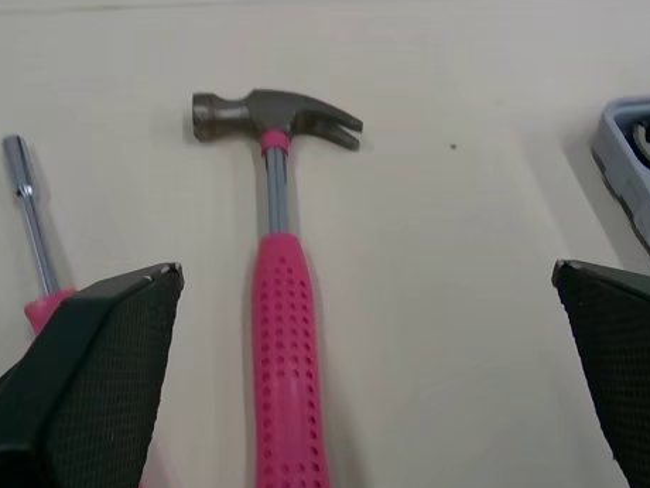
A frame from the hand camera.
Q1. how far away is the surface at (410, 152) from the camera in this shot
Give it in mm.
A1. 242 mm

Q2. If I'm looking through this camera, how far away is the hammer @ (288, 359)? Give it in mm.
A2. 176 mm

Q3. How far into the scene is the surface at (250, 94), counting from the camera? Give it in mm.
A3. 244 mm

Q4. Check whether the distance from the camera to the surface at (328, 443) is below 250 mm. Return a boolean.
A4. true

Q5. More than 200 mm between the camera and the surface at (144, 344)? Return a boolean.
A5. false

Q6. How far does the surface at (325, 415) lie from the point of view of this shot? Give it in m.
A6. 0.176 m

